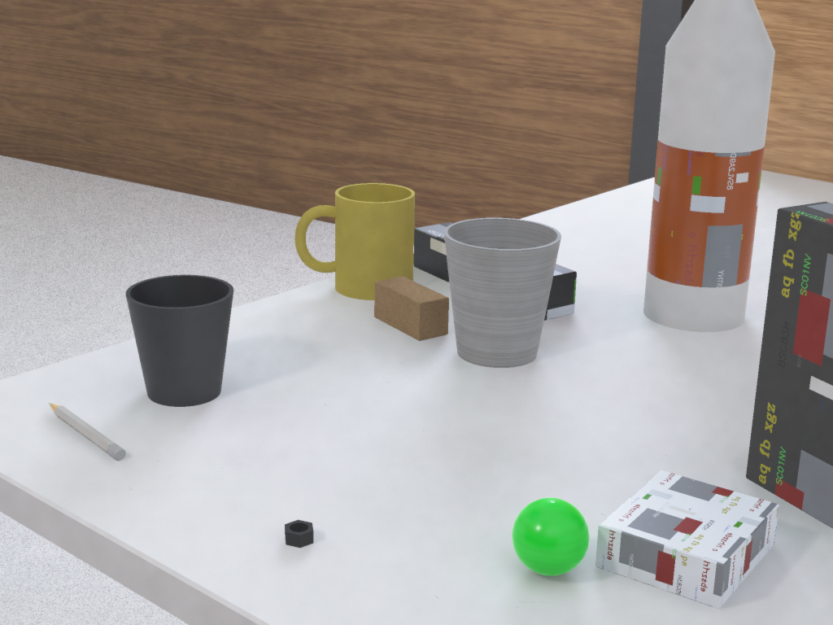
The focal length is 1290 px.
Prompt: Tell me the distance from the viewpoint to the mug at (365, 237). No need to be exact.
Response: Roughly 113cm from the viewpoint.

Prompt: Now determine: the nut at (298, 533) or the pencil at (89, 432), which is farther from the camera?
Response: Looks like the pencil.

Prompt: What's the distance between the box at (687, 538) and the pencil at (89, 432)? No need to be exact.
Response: Best guess: 40cm.

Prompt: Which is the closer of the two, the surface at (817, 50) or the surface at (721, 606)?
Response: The closer one is the surface at (721, 606).

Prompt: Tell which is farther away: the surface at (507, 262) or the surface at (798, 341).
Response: The surface at (507, 262) sits farther back.

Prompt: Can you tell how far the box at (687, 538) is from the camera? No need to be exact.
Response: Around 70cm.

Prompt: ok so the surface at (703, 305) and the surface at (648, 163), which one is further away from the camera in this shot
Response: The surface at (648, 163) lies farther out.

